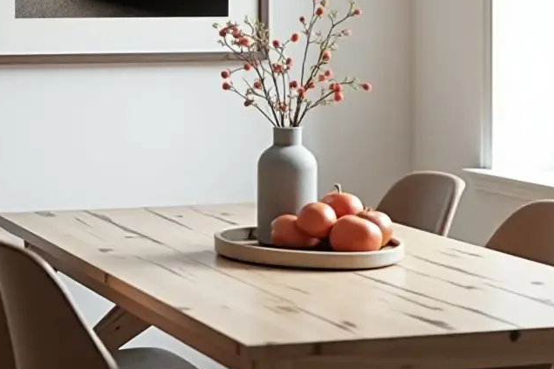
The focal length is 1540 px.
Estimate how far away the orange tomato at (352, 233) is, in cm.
298.4
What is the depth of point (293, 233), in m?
3.055
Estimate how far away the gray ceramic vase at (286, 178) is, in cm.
319.3
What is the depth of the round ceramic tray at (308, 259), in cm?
297.7
